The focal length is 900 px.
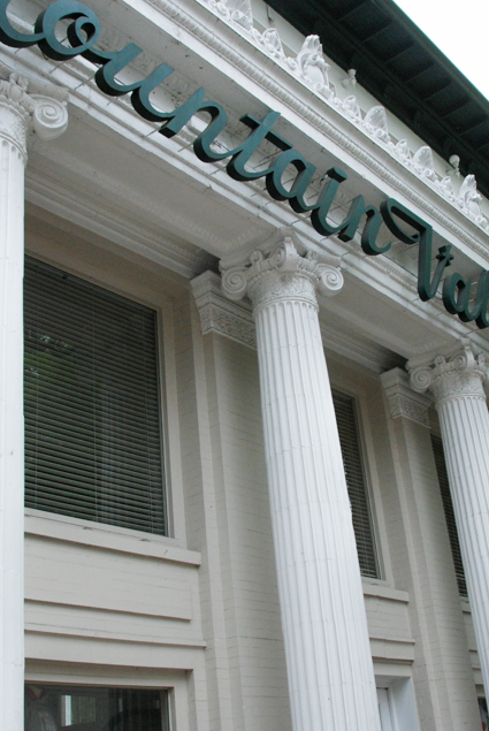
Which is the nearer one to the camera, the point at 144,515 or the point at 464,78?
the point at 144,515

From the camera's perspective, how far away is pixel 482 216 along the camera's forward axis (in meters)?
12.8

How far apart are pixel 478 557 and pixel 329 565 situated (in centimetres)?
390

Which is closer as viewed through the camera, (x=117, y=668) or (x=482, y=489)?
(x=117, y=668)

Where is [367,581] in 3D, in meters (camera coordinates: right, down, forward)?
(1.63, 2.87, 11.83)

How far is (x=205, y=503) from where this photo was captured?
32.2ft

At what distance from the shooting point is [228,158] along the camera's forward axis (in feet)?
28.4

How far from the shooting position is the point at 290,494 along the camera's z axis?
885 cm

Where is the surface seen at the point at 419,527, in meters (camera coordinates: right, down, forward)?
(2.49, 2.31, 12.72)

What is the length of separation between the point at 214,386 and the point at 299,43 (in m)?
6.30

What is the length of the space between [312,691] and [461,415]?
210 inches

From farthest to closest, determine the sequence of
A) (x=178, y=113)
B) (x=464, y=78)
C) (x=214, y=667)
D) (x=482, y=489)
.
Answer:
(x=464, y=78)
(x=482, y=489)
(x=214, y=667)
(x=178, y=113)

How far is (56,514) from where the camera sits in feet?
28.2

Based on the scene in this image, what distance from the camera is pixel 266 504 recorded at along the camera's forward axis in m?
10.4

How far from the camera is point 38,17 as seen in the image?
7.13 metres

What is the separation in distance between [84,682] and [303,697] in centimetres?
200

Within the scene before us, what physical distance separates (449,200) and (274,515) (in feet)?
17.2

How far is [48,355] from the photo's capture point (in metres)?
9.31

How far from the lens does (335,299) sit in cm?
1098

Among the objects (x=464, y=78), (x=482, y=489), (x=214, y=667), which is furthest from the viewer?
(x=464, y=78)

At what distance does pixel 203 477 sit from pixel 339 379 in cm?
388

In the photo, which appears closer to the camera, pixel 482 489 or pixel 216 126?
pixel 216 126

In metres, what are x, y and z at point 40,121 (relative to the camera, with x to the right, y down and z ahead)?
(-1.67, -2.00, 7.48)
